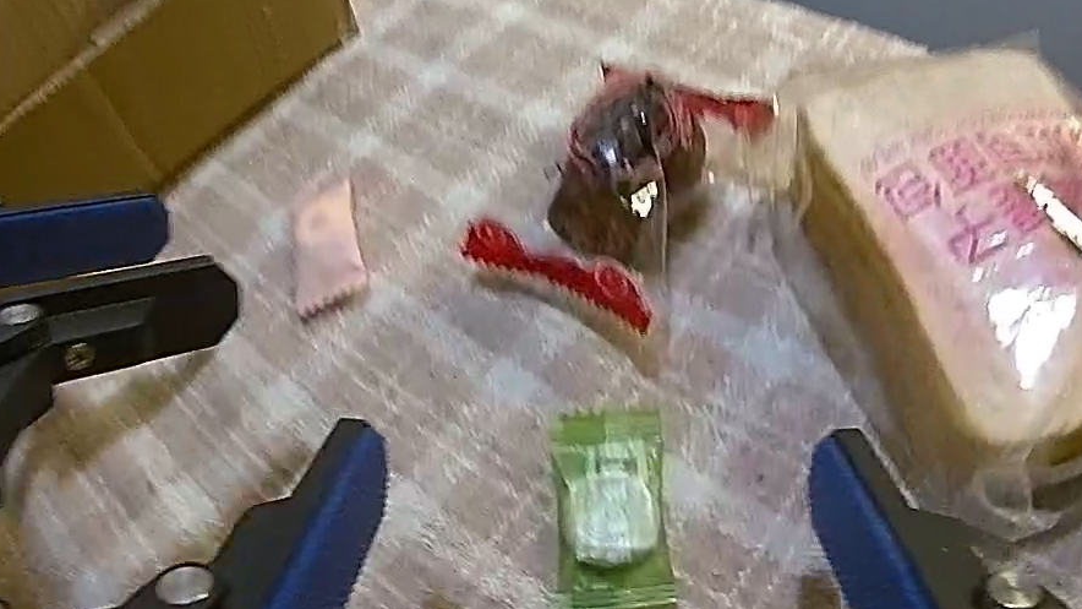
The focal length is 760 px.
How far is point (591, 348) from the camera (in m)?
0.18
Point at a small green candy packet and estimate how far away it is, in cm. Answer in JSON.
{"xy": [617, 571], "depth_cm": 14.5}
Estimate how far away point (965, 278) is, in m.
0.13
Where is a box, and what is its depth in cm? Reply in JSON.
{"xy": [154, 23], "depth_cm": 20.6}
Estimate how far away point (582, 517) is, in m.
0.15
